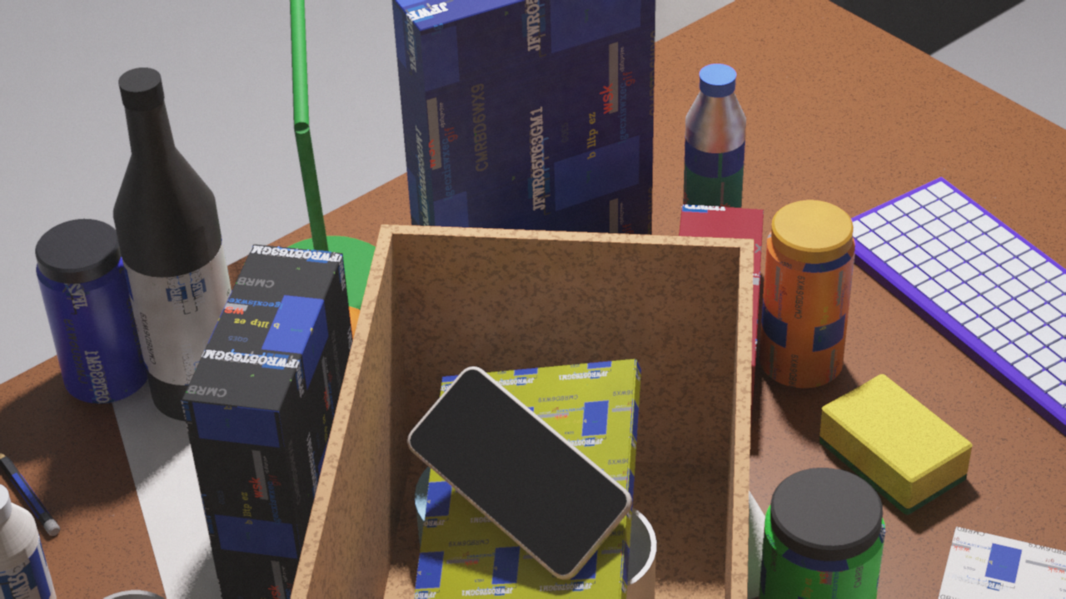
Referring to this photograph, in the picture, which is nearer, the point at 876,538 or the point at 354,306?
the point at 876,538

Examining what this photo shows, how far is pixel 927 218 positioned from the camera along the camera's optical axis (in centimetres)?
169.1

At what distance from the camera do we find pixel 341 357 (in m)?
1.399

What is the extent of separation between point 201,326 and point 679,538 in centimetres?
39.4

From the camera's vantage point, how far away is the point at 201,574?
1.433 m

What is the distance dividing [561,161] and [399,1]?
0.204m

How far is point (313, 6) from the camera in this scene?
127.74 inches

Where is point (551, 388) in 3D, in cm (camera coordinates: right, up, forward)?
(1.3, -6.1, 134.3)

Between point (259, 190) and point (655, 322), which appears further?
point (259, 190)

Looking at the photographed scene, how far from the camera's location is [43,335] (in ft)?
8.697

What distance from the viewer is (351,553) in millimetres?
1267

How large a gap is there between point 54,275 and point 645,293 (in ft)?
1.475

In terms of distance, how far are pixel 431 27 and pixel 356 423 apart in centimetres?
35.0

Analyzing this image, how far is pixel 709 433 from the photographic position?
1475 millimetres

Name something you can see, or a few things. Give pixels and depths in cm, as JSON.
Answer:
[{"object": "box", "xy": [268, 413], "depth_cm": 126.0}, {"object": "phone", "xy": [520, 472], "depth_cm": 127.6}]

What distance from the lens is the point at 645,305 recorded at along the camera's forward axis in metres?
1.397

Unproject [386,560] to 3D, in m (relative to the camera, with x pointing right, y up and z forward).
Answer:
(-0.105, -0.187, 1.413)
